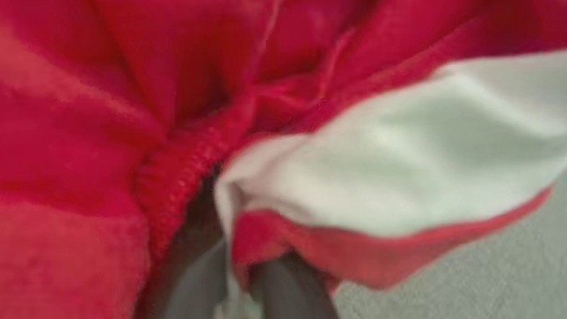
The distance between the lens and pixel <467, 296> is 19.4 cm.
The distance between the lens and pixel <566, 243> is 26.2 cm.
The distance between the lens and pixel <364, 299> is 16.4 cm.
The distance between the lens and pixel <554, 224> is 26.5 cm.
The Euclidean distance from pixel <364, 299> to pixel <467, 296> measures 5.5 cm.
